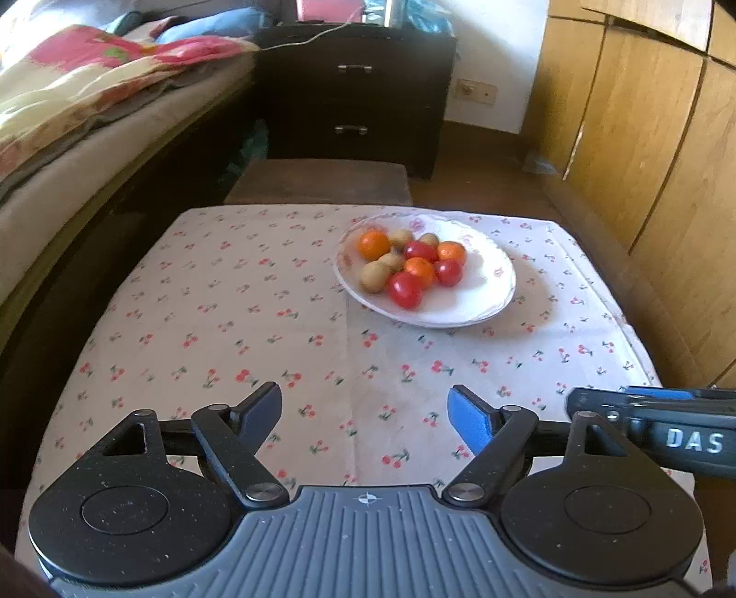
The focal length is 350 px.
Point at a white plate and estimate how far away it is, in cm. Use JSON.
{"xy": [486, 287], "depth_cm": 34.0}
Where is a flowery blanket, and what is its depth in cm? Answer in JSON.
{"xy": [236, 301], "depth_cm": 31.6}
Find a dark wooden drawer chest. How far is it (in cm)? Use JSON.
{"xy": [364, 92], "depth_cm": 84.7}
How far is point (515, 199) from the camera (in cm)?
106.7
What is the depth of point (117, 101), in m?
0.31
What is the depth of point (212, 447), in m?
0.07
